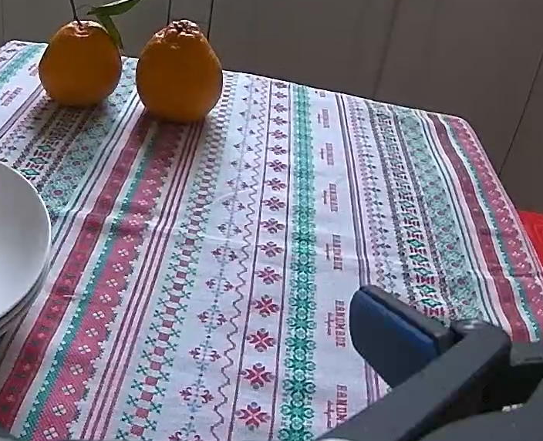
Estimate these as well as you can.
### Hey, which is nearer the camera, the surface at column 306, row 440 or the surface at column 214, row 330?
The surface at column 306, row 440, it seems.

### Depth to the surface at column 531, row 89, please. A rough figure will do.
I'd estimate 122 cm.

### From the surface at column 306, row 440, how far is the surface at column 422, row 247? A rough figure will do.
I'd say 21 cm.

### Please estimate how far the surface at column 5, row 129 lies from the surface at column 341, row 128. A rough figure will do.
Just about 33 cm.

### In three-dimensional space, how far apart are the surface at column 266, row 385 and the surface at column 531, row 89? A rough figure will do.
That's roughly 116 cm.

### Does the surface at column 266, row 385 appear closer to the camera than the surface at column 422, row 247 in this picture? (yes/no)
Yes.

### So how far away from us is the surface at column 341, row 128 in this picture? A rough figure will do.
58 cm or so.

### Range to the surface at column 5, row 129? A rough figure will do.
It's 46 cm away.

